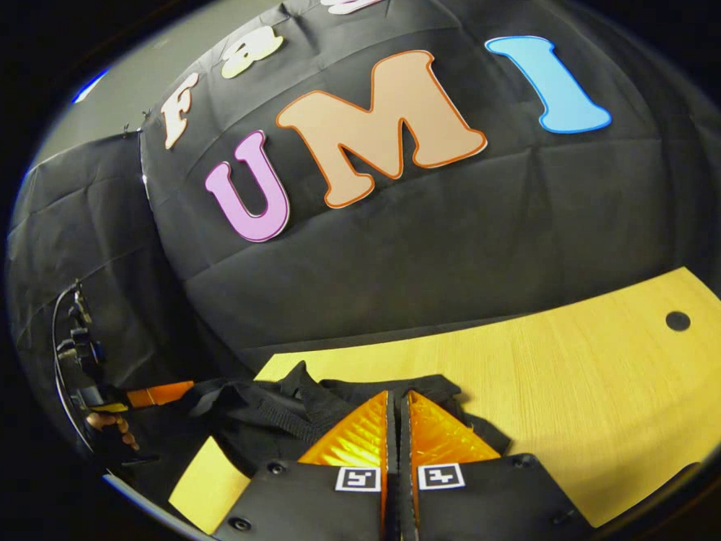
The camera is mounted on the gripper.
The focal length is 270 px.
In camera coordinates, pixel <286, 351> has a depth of 843 millimetres.
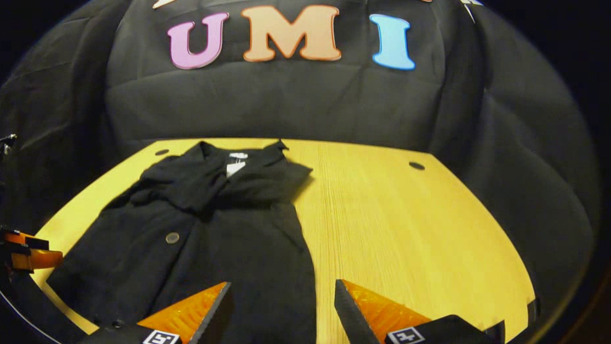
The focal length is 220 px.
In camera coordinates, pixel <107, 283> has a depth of 160 millimetres.
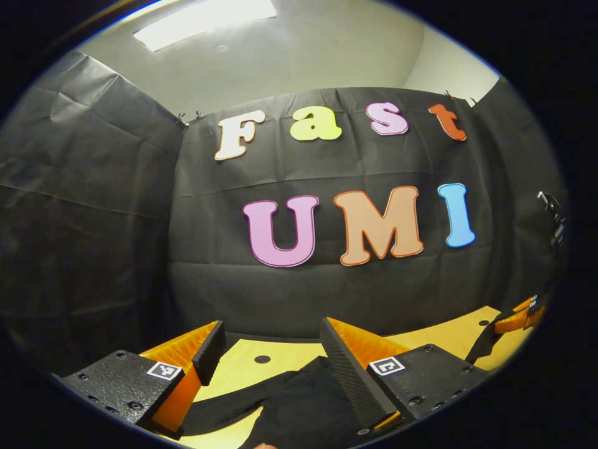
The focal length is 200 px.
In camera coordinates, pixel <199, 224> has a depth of 808 millimetres.
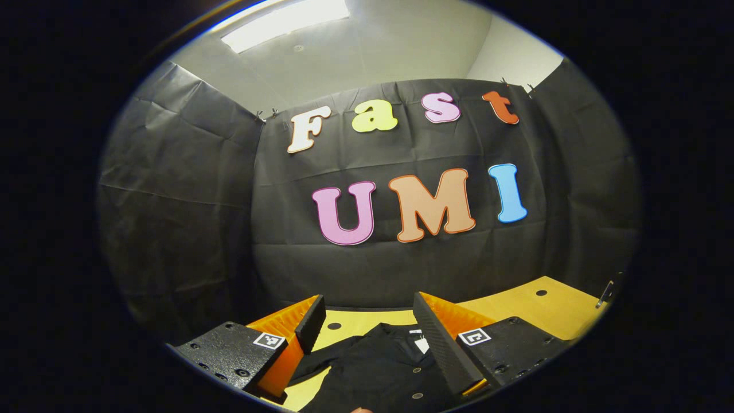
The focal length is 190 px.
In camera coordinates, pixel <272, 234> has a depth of 842 millimetres.
